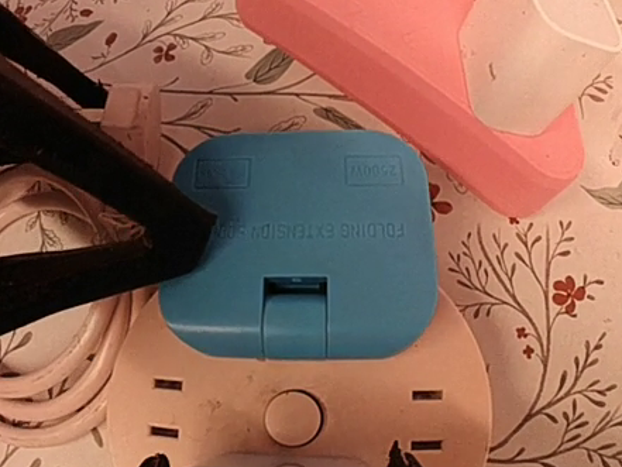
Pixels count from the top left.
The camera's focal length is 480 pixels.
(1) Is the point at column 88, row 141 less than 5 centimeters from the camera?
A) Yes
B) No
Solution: B
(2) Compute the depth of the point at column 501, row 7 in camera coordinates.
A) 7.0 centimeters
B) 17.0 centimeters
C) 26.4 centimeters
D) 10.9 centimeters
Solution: D
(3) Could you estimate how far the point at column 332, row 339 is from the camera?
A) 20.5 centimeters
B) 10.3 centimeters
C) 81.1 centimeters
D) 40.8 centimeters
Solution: B
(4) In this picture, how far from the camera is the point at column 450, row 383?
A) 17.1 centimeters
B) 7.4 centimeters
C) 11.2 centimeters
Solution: C
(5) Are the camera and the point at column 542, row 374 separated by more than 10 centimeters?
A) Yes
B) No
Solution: A
